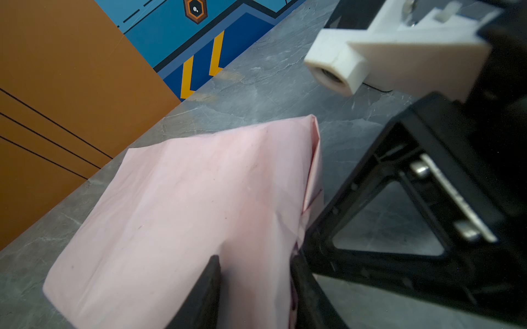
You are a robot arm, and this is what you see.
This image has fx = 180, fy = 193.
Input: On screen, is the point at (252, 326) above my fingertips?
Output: No.
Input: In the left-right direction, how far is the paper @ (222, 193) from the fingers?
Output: Left: 2.0cm.
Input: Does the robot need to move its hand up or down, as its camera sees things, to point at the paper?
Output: Up.
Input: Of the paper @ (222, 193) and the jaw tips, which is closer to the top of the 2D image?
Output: The paper @ (222, 193).
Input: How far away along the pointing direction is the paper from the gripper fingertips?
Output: 3.4cm.
